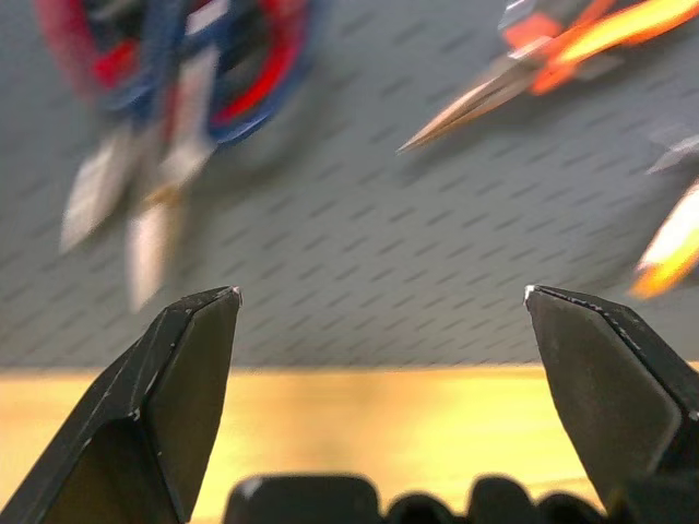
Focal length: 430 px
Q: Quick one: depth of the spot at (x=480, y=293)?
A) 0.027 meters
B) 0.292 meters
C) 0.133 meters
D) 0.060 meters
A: B
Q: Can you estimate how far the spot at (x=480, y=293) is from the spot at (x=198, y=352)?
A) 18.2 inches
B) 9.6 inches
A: B
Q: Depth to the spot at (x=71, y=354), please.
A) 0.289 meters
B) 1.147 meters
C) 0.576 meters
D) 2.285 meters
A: A
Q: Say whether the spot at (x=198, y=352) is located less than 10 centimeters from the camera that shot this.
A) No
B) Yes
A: B
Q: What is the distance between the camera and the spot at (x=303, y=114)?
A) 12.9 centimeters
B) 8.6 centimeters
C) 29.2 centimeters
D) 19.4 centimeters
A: D
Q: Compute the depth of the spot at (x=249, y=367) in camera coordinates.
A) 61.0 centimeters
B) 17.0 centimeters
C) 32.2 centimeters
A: C
